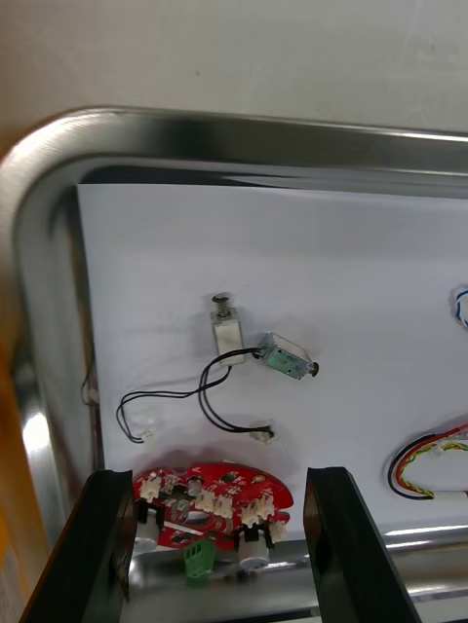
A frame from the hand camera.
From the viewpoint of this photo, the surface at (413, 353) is 7.1 in away.
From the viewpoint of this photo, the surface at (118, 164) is 4.0 in away.
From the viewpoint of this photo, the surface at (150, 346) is 6.1 in away.
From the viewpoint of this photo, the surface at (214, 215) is 5.4 in away.
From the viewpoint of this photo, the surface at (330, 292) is 6.2 in away.
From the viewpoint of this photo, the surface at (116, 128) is 3.7 in away.
